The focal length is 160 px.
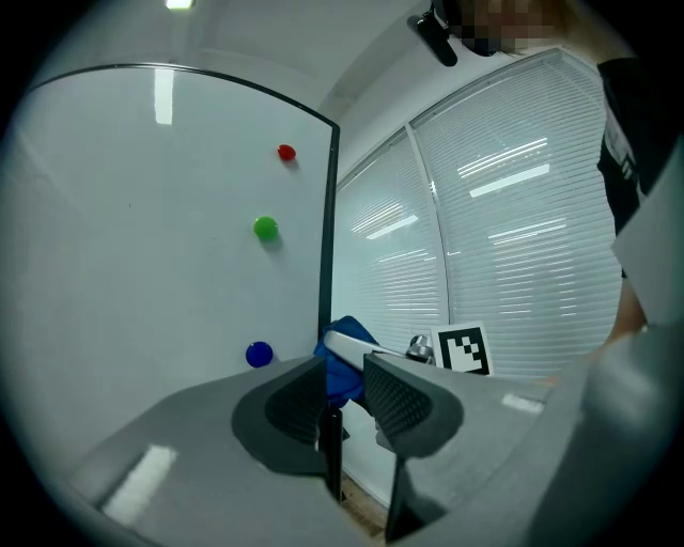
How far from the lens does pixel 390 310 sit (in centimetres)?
80.0

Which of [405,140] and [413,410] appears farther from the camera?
[405,140]

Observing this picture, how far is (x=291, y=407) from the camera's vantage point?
6.9cm

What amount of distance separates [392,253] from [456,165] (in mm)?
535

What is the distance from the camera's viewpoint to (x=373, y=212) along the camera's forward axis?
0.974m

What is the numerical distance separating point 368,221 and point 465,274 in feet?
2.148

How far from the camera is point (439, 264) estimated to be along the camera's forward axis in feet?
2.000

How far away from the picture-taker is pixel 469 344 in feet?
0.427

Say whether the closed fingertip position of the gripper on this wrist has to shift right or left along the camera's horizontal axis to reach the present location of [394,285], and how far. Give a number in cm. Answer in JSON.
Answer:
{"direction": "right", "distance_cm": 25.0}

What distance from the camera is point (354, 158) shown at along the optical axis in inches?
48.07

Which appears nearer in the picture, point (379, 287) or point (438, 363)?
point (438, 363)

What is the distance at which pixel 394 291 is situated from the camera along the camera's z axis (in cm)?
79.2

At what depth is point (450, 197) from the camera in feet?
1.937

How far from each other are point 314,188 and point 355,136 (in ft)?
5.172

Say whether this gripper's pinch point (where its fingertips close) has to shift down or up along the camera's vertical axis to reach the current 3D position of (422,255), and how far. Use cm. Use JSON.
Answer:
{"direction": "up", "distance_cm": 13.4}

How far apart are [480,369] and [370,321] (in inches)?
31.91

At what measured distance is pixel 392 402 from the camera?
72 millimetres

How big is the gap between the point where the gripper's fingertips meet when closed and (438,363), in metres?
0.092

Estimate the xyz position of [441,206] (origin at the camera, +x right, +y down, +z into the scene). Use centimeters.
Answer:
(43.4, -29.7, 62.3)

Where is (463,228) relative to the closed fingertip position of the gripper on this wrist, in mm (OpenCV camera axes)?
(469, -236, 438)

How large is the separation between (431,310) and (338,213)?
103.2 centimetres

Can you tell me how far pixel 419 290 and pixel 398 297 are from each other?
4.82 inches

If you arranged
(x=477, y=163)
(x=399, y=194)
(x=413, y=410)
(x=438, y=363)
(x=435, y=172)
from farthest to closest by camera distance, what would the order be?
1. (x=399, y=194)
2. (x=435, y=172)
3. (x=477, y=163)
4. (x=438, y=363)
5. (x=413, y=410)

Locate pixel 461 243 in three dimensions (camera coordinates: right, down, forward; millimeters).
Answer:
(464, -121, 553)

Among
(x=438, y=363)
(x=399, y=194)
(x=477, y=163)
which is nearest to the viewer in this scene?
(x=438, y=363)

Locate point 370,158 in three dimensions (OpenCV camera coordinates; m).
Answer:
(0.188, -0.828, 1.010)

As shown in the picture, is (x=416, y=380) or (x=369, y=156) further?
(x=369, y=156)
